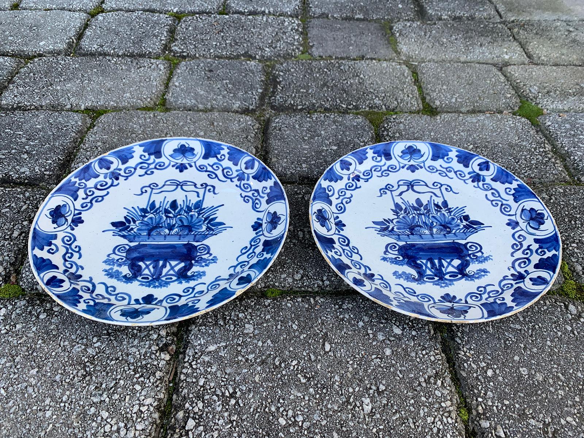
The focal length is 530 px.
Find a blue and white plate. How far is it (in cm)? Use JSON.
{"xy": [158, 230], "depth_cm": 46.2}
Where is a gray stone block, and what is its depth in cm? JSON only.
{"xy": [166, 127], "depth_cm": 59.1}
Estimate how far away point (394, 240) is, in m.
0.459
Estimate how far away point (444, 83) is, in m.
0.667
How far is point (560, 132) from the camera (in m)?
0.600
